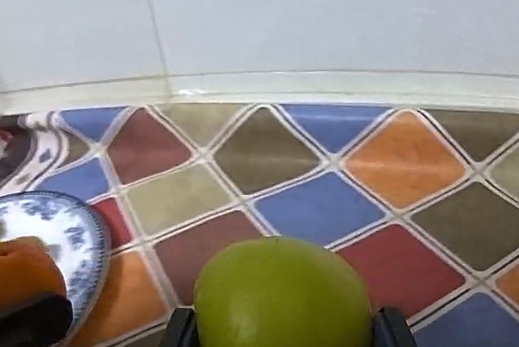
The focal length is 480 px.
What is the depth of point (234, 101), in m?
0.383
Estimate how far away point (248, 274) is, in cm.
10.6
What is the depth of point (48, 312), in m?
0.140
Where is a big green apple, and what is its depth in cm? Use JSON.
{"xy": [284, 327], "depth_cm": 10.0}
